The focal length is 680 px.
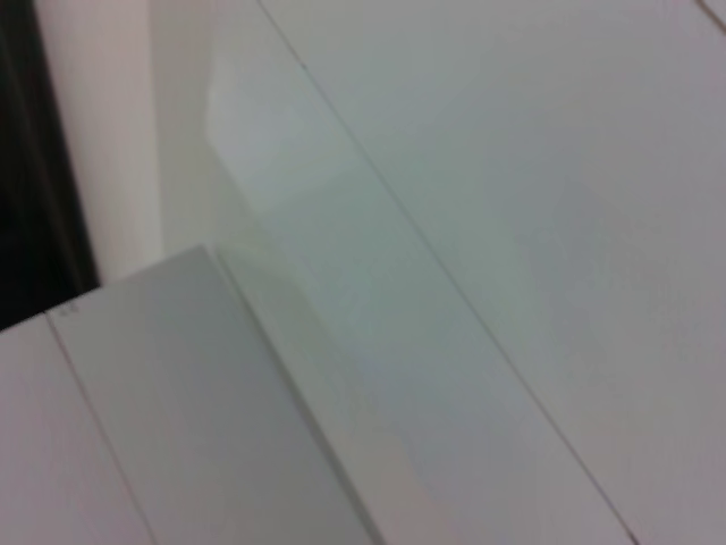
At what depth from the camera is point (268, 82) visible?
877 millimetres

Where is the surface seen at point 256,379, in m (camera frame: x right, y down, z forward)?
(-0.228, 0.210, 1.382)

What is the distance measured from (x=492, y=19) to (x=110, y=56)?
1.158m

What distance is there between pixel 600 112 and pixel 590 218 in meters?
0.084

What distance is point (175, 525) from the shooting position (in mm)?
1259

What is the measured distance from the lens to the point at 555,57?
1.620ft

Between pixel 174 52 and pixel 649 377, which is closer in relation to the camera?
pixel 649 377

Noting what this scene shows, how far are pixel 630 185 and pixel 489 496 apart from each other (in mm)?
487

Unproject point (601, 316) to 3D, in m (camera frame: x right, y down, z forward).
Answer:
(0.187, 0.033, 0.559)

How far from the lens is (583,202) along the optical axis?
526mm

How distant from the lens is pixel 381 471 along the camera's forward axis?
3.736ft

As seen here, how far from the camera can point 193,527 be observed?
4.141 feet

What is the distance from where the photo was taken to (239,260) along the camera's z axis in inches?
52.41

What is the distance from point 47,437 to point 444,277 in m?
0.933

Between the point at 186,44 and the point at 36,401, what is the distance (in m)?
0.729

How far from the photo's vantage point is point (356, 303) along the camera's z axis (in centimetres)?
93.2

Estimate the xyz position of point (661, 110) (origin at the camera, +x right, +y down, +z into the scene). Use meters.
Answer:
(0.186, -0.105, 0.442)

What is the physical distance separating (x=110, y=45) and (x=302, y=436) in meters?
0.890

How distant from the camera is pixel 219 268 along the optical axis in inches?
57.39

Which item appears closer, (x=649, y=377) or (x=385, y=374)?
(x=649, y=377)

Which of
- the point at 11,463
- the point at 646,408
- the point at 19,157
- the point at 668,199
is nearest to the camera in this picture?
the point at 668,199

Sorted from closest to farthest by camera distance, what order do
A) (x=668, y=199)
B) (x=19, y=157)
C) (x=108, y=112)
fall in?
(x=668, y=199) < (x=108, y=112) < (x=19, y=157)

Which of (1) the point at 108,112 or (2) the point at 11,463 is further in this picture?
(1) the point at 108,112
